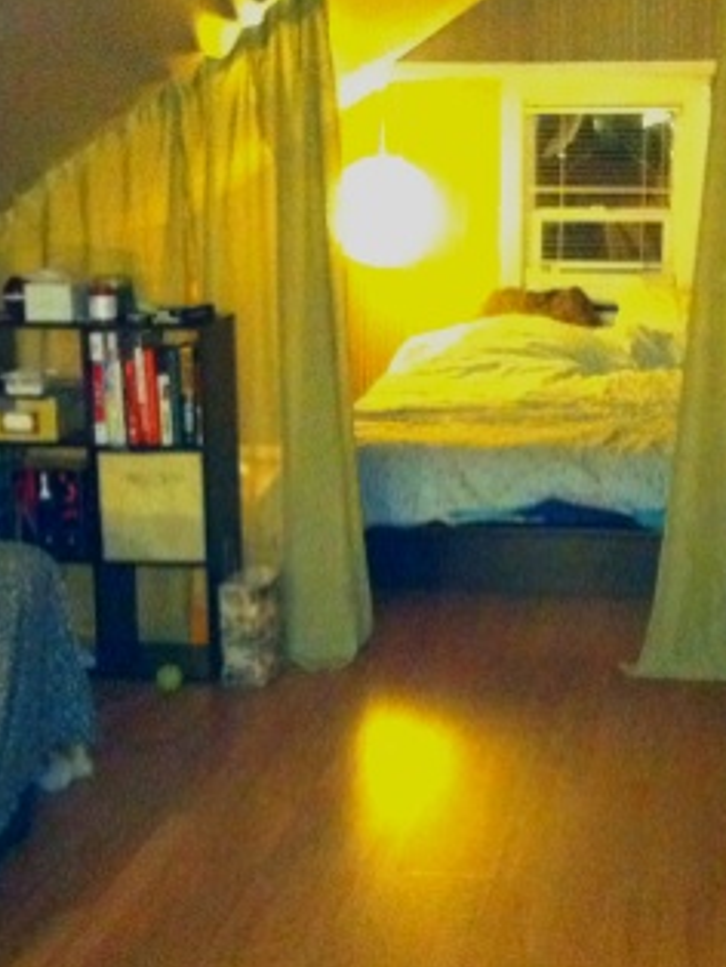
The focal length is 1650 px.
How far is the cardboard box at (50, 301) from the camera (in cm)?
471.1
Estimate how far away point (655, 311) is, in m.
6.869
